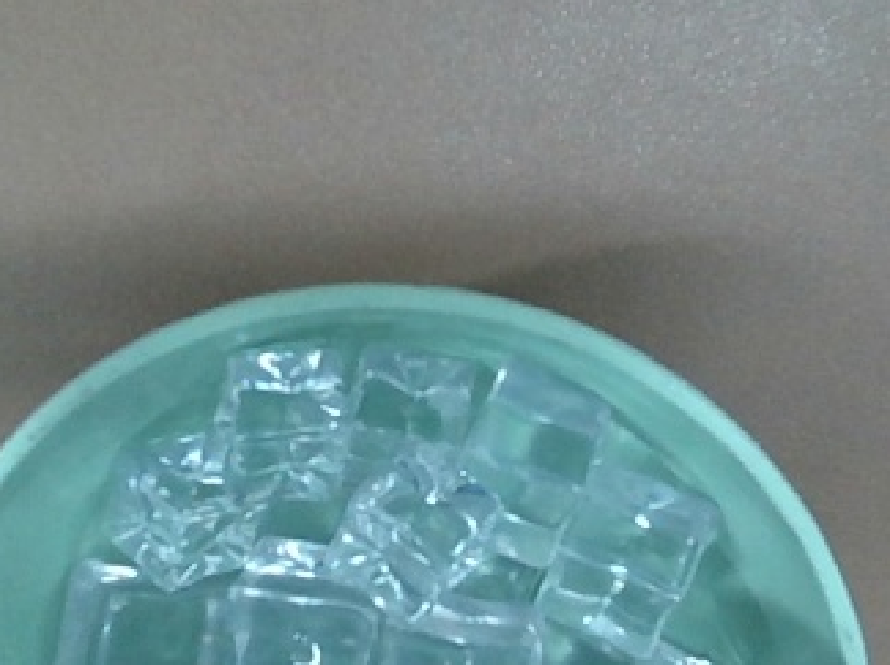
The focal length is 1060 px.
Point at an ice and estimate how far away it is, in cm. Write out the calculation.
Pixel: (538, 433)
Opposite edges: (469, 438), (582, 488)
Size in the image = sqrt((582 - 469)^2 + (488 - 438)^2) = 124 px
Real size ≈ 1.9 cm
Distance from the camera = focal length * real size / size in the image = 1060 * 1.9 / 124 = 16.2 cm
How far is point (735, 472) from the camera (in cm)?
14.5
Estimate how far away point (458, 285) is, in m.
0.187
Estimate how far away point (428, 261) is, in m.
0.186
